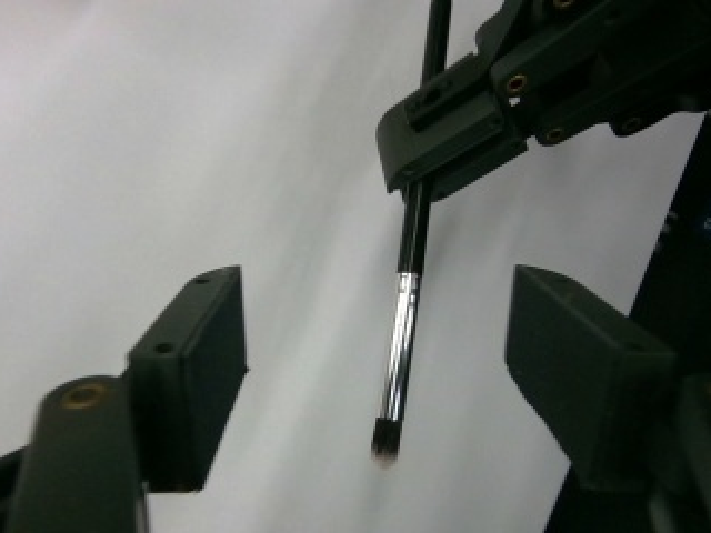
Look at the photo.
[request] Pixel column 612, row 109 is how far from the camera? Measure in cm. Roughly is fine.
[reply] 14 cm
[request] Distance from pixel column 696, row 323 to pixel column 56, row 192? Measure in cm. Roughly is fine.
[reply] 28 cm
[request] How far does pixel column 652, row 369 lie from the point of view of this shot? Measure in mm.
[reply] 68 mm
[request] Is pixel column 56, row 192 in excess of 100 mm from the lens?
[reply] Yes
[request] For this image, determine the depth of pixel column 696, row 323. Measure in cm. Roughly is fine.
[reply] 22 cm
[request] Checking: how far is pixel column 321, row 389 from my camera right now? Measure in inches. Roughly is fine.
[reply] 8 in
